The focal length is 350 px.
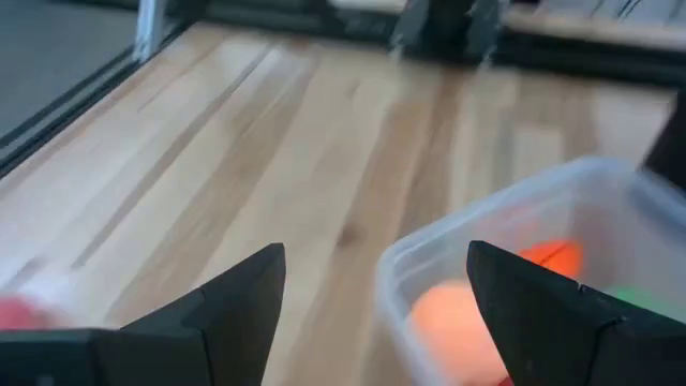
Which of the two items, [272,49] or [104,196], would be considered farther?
[272,49]

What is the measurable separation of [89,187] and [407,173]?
0.288 metres

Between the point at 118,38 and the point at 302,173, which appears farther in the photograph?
the point at 118,38

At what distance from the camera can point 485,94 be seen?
38.8cm

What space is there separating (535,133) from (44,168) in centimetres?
47.6

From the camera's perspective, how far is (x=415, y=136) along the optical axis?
0.348m

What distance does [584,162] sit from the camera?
207 mm

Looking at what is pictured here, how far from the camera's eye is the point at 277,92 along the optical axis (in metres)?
0.397

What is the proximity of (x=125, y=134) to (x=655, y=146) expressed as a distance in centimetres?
47.4

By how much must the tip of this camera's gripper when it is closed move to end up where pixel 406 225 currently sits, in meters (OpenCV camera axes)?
(0.040, 0.007, 0.173)

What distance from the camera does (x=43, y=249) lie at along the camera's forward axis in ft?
0.894

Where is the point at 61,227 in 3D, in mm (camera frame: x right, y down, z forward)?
(-232, 27, 286)

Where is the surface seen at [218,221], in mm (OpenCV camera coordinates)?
(-103, 22, 287)

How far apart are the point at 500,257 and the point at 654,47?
0.495 metres

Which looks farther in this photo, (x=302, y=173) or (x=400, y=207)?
(x=302, y=173)

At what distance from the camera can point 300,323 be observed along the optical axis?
0.768ft

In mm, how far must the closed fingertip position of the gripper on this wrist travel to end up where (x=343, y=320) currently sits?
143

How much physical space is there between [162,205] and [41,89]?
0.863ft

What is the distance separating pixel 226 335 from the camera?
2.59 inches

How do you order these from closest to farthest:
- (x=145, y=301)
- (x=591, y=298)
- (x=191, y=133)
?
1. (x=591, y=298)
2. (x=145, y=301)
3. (x=191, y=133)

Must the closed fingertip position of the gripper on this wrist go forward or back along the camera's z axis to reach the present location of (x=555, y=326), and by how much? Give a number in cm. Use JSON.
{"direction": "back", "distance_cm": 4.1}

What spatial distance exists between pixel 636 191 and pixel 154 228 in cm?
33.4

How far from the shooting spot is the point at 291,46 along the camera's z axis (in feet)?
1.516

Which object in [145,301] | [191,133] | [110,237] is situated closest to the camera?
[145,301]

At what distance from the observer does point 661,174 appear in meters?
0.261

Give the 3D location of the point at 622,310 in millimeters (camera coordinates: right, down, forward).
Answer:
(51, 21, 63)

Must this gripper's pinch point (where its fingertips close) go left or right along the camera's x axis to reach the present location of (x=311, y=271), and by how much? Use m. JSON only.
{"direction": "left", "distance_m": 0.034}
